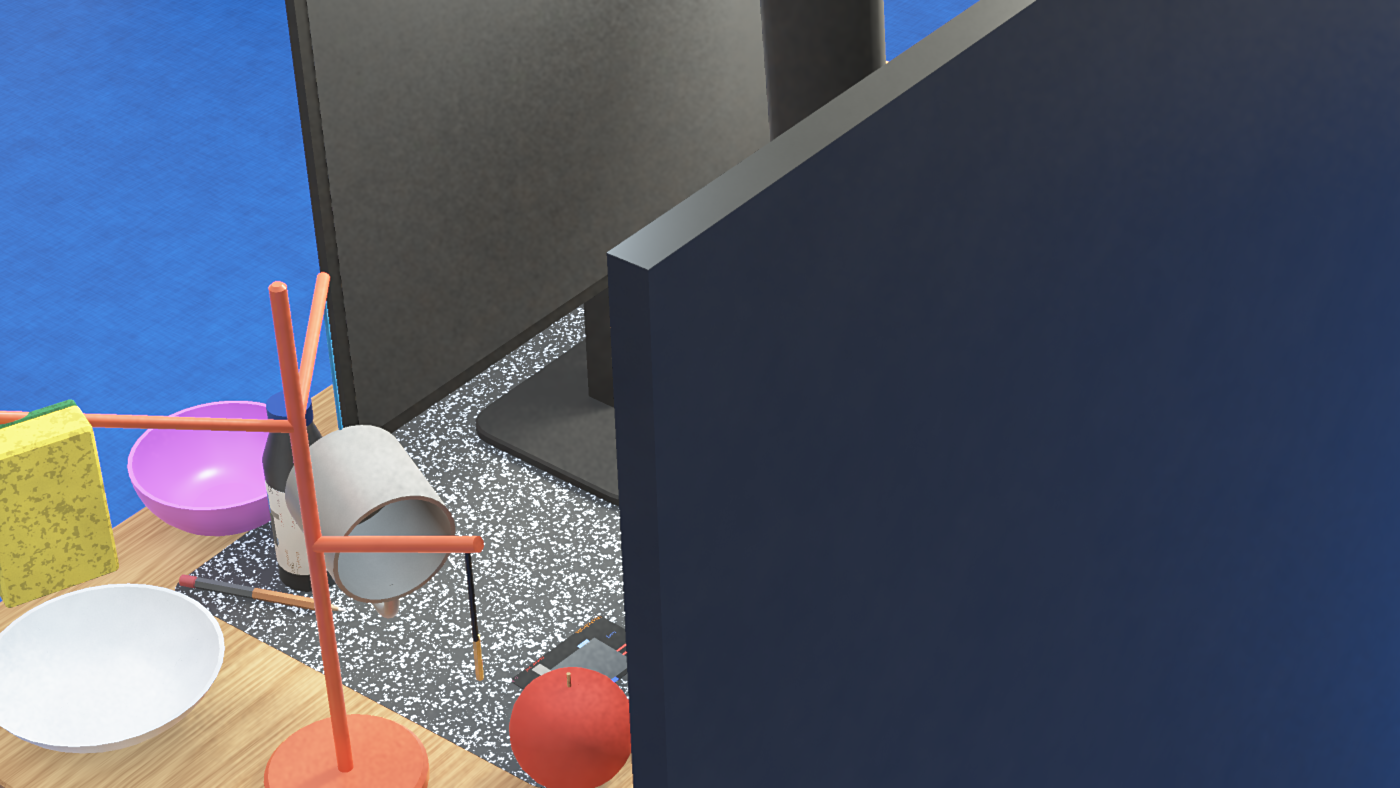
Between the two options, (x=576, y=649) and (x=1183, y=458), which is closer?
(x=1183, y=458)

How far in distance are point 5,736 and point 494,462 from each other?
0.408 metres

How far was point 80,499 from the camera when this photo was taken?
50.76 inches

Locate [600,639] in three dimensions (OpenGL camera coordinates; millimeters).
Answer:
(-66, -164, -1641)

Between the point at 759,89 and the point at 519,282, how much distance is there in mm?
271

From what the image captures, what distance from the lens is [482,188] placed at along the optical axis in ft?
5.265

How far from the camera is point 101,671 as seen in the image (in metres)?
1.621

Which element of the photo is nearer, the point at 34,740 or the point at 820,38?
the point at 820,38

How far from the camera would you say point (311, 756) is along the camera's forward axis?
5.045ft

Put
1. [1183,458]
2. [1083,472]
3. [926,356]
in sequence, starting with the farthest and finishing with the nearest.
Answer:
[1183,458] → [1083,472] → [926,356]

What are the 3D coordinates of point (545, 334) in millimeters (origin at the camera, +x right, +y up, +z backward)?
(-122, 47, -1939)

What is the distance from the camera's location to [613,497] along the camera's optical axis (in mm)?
1754

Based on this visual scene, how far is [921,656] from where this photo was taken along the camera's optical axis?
1229mm

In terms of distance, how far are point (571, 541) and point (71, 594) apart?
0.341 m

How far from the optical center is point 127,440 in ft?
10.098

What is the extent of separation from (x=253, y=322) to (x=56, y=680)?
5.601ft

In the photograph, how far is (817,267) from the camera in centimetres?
100.9
